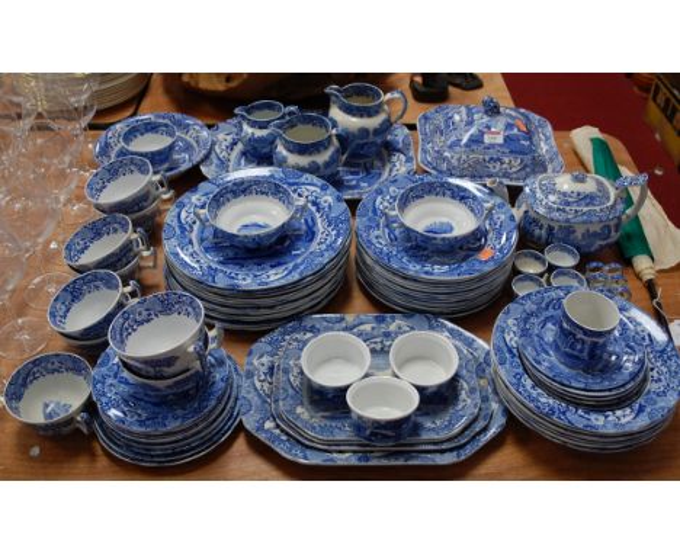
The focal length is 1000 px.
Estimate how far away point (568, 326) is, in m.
1.302
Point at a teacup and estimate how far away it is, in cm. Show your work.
Pixel: (162, 334)
Edge pixels: (109, 343), (218, 329)
Size in the image = sqrt((218 - 109)^2 + (343 - 329)^2) = 110 px
Physical size ≈ 14.9 cm
Depth = focal length * physical size / size in the image = 1000 * 14.9 / 110 = 135.5 cm
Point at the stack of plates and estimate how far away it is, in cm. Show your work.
Pixel: (334, 427)
Edge pixels: (244, 390), (500, 404)
Size in the image = sqrt((500 - 244)^2 + (404 - 390)^2) = 256 px
Physical size ≈ 33.8 cm
Depth = focal length * physical size / size in the image = 1000 * 33.8 / 256 = 132.0 cm
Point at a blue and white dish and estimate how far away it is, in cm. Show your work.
Pixel: (349, 456)
Edge pixels: (244, 390), (503, 410)
Size in the image = sqrt((503 - 244)^2 + (410 - 390)^2) = 260 px
Physical size ≈ 34.4 cm
Depth = focal length * physical size / size in the image = 1000 * 34.4 / 260 = 132.3 cm
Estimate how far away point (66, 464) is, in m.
1.292
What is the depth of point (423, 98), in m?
1.906
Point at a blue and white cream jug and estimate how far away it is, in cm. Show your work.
Pixel: (363, 115)
Edge pixels: (347, 84), (379, 148)
Size in the image = sqrt((379 - 347)^2 + (148 - 84)^2) = 72 px
Physical size ≈ 11.9 cm
Depth = focal length * physical size / size in the image = 1000 * 11.9 / 72 = 165.3 cm
